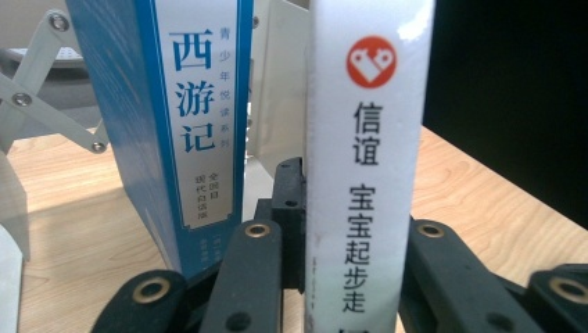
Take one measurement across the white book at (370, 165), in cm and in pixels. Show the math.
Physical span ≈ 1.9 cm
Edge pixels: (308, 164), (413, 167)
Apparent span = √((413 - 308)² + (167 - 164)²) = 105 px
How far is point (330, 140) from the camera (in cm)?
5.5
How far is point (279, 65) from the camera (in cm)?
26.5
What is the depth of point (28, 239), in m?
0.215
